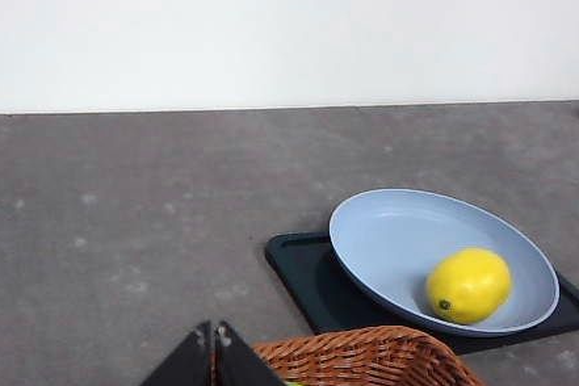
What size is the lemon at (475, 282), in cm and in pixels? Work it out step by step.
Actual span ≈ 7.1 cm
Edge pixels: (431, 304), (508, 266)
Apparent span = √((508 - 431)² + (304 - 266)²) = 86 px
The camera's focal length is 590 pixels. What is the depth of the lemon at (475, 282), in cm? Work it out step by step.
Depth = focal length × actual span / apparent span = 590 × 7.1 / 86 = 48.7 cm
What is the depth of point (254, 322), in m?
0.48
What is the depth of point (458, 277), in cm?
48.1
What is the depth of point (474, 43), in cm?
89.6
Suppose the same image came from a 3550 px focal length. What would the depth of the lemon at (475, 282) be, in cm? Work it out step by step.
Depth = focal length × actual span / apparent span = 3550 × 7.1 / 86 = 293.1 cm
